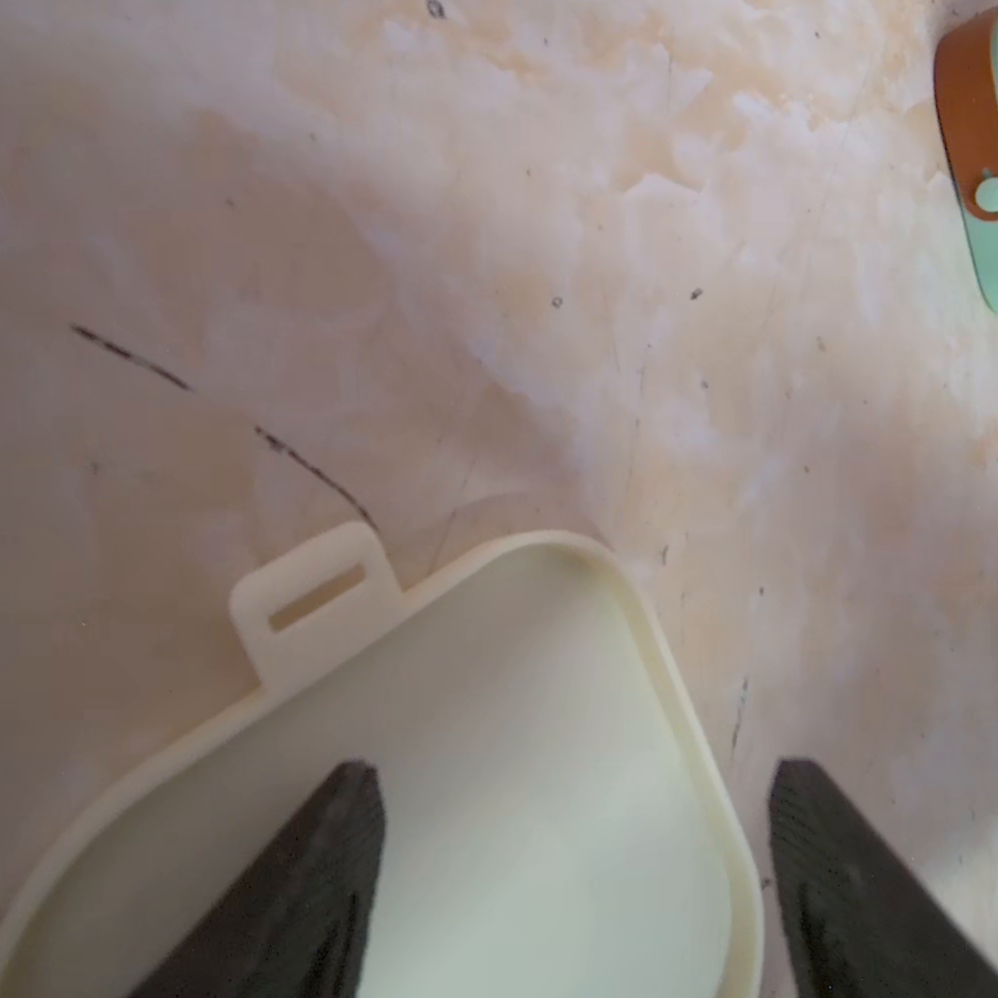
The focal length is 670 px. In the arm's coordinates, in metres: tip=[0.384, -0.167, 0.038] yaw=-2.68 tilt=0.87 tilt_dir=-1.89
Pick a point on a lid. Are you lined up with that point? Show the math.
Lid: at (516, 758)
Going straight down, the gripper lands at: (485, 751)
Offset right in the picture ~ 0.006 m
Offset up in the picture ~ -0.002 m
Picture right, in the arm's axes = (cos(yaw), sin(yaw)) = (cos(-2.68), sin(-2.68)) = (-0.895, -0.445)
Picture up, in the arm's axes = (-sin(yaw), cos(yaw)) = (0.445, -0.895)
Move = offset right * picture right + offset up * picture up = 0.006 * (-0.895, -0.445) + (-0.002) * (0.445, -0.895) = (-0.006, -0.001) m
Target = tip + move = (0.384, -0.167) + (-0.006, -0.001) = (0.378, -0.168) m
Distance to move = sqrt((-0.006)**2 + (-0.001)**2) = 0.006 m
Lined up (within 0.02 m)? 0.006 < 0.02, so yes
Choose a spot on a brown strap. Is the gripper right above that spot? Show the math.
Brown strap: at (968, 97)
Going straight down, the gripper lands at: (485, 751)
Offset right in the picture ~ 0.179 m
Offset up in the picture ~ 0.167 m
Picture right, in the arm's axes = (cos(yaw), sin(yaw)) = (cos(-2.68), sin(-2.68)) = (-0.895, -0.445)
Picture up, in the arm's axes = (-sin(yaw), cos(yaw)) = (0.445, -0.895)
Move = offset right * picture right + offset up * picture up = 0.179 * (-0.895, -0.445) + 0.167 * (0.445, -0.895) = (-0.086, -0.229) m
Target = tip + move = (0.384, -0.167) + (-0.086, -0.229) = (0.298, -0.396) m
Distance to move = sqrt((-0.086)**2 + (-0.229)**2) = 0.245 m
Lined up (within 0.02 m)? 0.245 >= 0.02, so no
